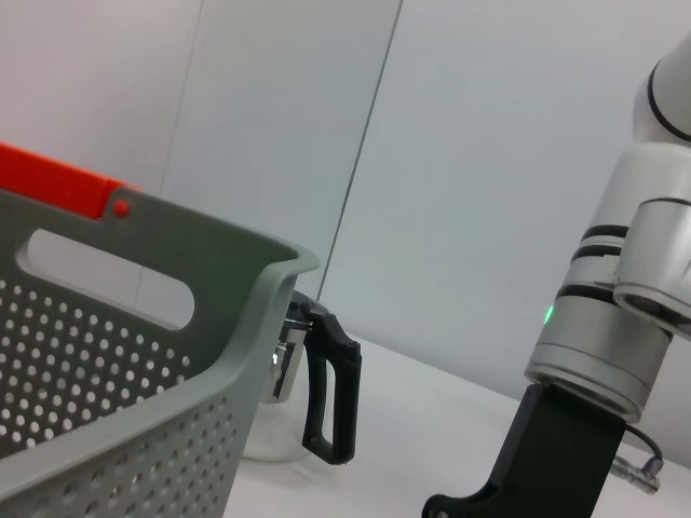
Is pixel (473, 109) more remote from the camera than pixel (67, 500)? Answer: Yes.
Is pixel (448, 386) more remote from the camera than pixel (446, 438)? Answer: Yes.
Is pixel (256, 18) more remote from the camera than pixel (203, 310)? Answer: Yes.
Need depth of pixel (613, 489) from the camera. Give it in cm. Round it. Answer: 64 centimetres.
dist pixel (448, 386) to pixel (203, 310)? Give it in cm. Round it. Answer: 55 centimetres.
